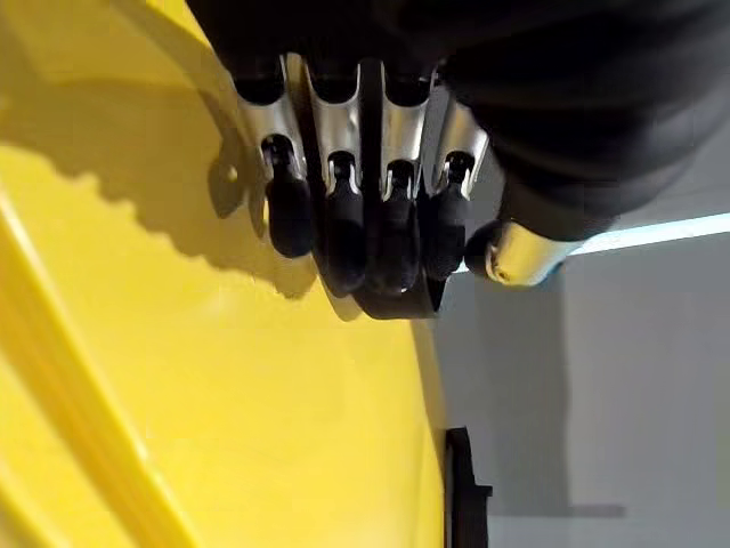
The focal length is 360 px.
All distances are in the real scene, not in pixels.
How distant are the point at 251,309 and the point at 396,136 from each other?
2.40 inches

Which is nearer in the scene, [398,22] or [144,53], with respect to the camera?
[398,22]

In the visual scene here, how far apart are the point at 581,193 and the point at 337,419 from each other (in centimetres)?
12.5

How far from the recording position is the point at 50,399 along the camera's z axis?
0.053 m

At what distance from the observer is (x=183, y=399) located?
0.071 m

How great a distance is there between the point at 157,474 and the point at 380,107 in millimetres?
94

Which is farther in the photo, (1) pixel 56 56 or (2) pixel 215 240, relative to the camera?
(2) pixel 215 240

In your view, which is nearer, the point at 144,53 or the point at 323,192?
the point at 144,53

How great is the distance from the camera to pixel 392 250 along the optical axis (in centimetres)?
10.5

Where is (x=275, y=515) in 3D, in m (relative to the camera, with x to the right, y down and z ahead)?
(-0.028, 0.063, 0.102)

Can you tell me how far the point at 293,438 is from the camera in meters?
0.115

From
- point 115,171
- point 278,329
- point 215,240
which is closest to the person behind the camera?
point 115,171

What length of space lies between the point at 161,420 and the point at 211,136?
0.070m

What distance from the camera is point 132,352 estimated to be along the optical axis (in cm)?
6.2

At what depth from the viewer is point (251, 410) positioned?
96 mm

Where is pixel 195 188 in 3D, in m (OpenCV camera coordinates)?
(-0.043, -0.025, 0.086)

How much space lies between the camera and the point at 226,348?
0.089m

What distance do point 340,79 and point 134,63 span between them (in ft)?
0.137

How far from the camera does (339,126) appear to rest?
0.283 ft

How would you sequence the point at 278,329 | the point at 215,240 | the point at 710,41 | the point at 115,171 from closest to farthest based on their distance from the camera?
the point at 710,41, the point at 115,171, the point at 215,240, the point at 278,329

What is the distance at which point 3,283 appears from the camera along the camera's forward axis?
1.92 inches

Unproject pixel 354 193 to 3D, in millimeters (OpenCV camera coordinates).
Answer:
(-5, -29, 102)
